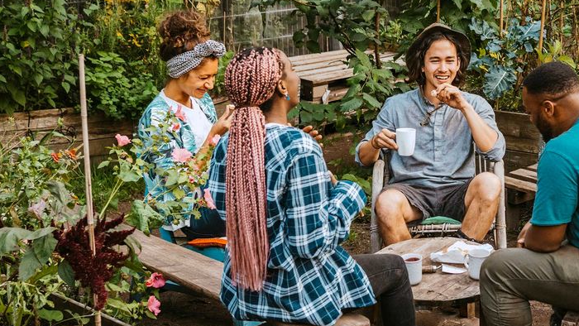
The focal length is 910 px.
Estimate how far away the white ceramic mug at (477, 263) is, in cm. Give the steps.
Edge pixels: (486, 244), (469, 277)
Physical span ~ 15.4 cm
Span in the image = sqrt((486 - 469)**2 + (277 - 244)**2) = 37 px
Depth = focal length * physical span / span in the image = 910 * 15.4 / 37 = 378.8 cm
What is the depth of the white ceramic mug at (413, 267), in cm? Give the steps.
Edge pixels: (410, 253), (419, 284)
Physical span ~ 13.0 cm
Span in the image = sqrt((419 - 410)**2 + (284 - 253)**2) = 32 px
Depth = focal length * physical span / span in the image = 910 * 13.0 / 32 = 369.7 cm
